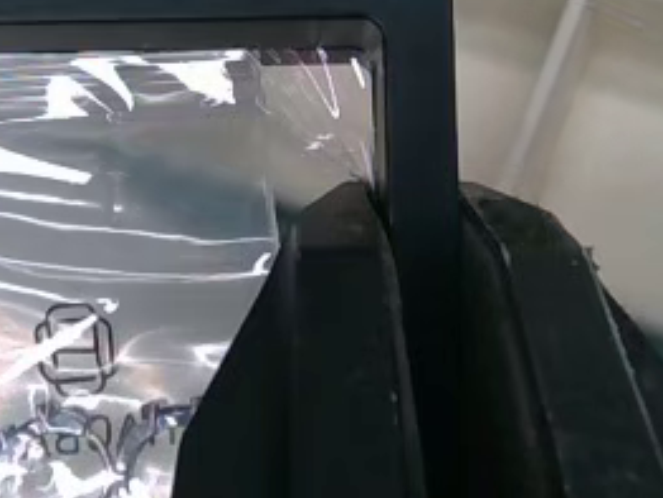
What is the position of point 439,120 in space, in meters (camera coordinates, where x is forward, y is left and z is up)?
(0.092, -0.010, 0.012)

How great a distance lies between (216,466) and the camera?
0.218 ft

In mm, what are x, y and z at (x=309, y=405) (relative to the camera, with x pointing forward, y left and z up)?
(65, 1, -10)

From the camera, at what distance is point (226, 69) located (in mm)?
104

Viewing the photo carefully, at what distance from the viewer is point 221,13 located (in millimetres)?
96

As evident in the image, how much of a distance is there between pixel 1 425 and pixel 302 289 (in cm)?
4.2

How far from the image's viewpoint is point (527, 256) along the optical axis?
0.079 metres

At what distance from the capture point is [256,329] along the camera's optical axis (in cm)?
7.9

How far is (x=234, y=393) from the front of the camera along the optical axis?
0.071 meters

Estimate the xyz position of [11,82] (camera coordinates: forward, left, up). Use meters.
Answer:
(0.104, 0.034, 0.018)

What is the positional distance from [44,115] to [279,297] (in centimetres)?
4.0

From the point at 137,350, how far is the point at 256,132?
0.025m

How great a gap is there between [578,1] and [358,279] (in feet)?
0.572

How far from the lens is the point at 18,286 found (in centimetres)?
10.3

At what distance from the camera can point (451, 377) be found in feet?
0.287

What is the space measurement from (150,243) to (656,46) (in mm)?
174

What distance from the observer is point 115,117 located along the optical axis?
104 mm
